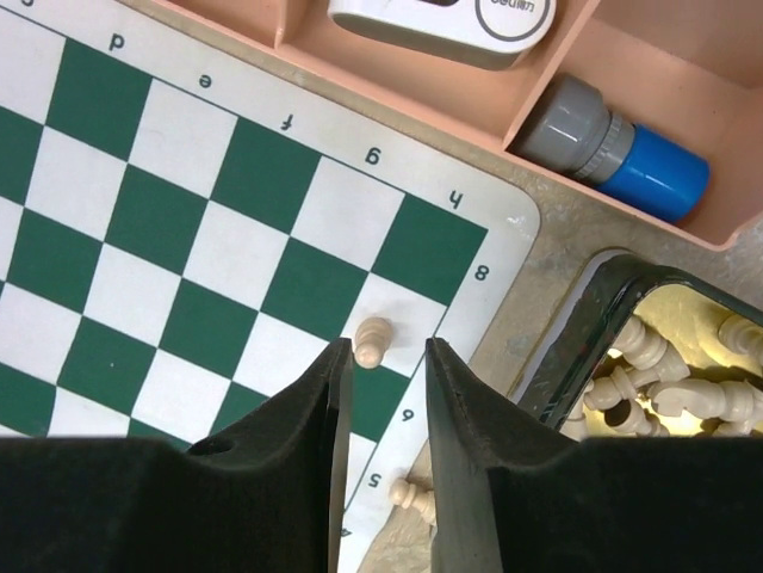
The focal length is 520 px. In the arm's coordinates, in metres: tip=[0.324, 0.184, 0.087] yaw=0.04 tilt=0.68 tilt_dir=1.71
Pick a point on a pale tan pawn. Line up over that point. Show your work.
Pale tan pawn: pixel (374, 333)
Spot straight below the gripper: (404, 291)
Error right in the image ≈ -0.012 m
Error up in the image ≈ -0.017 m
Image right, in the arm's axes = (cos(yaw), sin(yaw)) = (cos(0.04), sin(0.04)) = (0.999, 0.040)
Image up, in the arm's axes = (-sin(yaw), cos(yaw)) = (-0.040, 0.999)
Move = error right * image right + error up * image up = -0.012 * (0.999, 0.040) + (-0.017) * (-0.040, 0.999) = (-0.011, -0.017) m
Goal = tip + move = (0.324, 0.184) + (-0.011, -0.017) = (0.313, 0.167) m
Length of the move = sqrt((-0.011)^2 + (-0.017)^2) = 0.02025 m
Already lined up (within 0.02 m)? 0.02025 >= 0.02, so no
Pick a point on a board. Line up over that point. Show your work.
Board: pixel (157, 221)
Spot straight below the gripper: (404, 291)
Error right in the image ≈ -0.105 m
Error up in the image ≈ 0.030 m
Image right, in the arm's axes = (cos(yaw), sin(yaw)) = (cos(0.04), sin(0.04)) = (0.999, 0.040)
Image up, in the arm's axes = (-sin(yaw), cos(yaw)) = (-0.040, 0.999)
Move = error right * image right + error up * image up = -0.105 * (0.999, 0.040) + 0.030 * (-0.040, 0.999) = (-0.106, 0.026) m
Goal = tip + move = (0.324, 0.184) + (-0.106, 0.026) = (0.218, 0.210) m
Length of the move = sqrt((-0.106)^2 + 0.026^2) = 0.109 m
Already lined up (within 0.02 m)? 0.109 >= 0.02, so no
